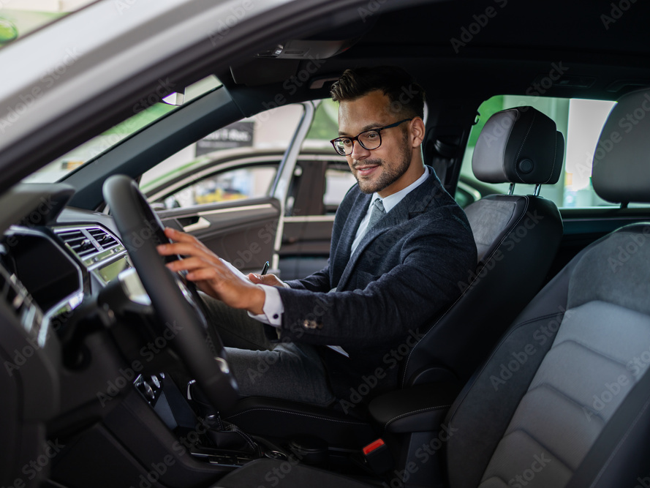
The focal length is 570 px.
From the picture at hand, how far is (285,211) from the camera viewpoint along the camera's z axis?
13.7 ft

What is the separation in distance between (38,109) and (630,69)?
7.15 ft

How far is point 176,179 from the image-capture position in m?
3.13

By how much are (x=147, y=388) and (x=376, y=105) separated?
1.01 metres

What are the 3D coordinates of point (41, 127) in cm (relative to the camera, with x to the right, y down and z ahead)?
(-31, -13, 62)

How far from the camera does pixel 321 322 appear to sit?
4.00 feet

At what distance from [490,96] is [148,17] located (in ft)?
6.55

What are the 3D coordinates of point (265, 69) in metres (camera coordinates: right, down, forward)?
(-0.20, -0.58, 1.90)

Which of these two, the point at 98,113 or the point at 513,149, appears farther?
the point at 513,149

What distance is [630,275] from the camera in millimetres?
1246

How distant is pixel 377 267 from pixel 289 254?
2.34 m

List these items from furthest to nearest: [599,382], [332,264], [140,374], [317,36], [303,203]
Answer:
[303,203] → [332,264] → [317,36] → [599,382] → [140,374]

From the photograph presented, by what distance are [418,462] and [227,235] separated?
177cm

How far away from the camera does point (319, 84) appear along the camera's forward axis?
2.15 m

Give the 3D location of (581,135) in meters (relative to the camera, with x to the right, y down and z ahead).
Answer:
(1.58, -0.67, 3.54)

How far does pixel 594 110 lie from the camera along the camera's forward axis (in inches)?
140

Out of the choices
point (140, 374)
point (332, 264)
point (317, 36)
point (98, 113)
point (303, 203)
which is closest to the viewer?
point (98, 113)

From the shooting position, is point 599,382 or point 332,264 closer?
point 599,382

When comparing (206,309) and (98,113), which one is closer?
(98,113)

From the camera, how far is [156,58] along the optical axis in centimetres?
66

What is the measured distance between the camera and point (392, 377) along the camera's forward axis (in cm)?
162

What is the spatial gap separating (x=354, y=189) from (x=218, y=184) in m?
3.39

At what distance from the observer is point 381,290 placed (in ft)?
4.51
